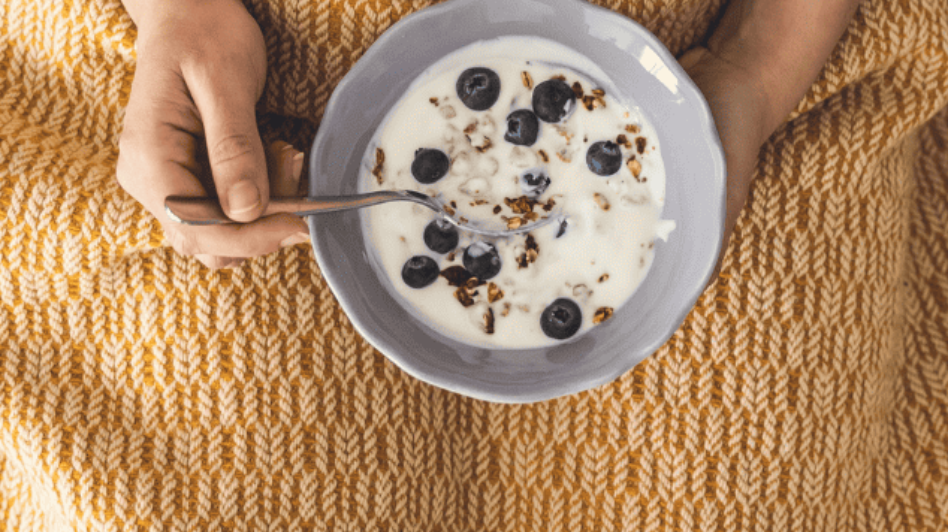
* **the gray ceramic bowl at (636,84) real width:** 16.1 centimetres
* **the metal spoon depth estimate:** 55.6 centimetres
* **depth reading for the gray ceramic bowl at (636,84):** 58.7 centimetres
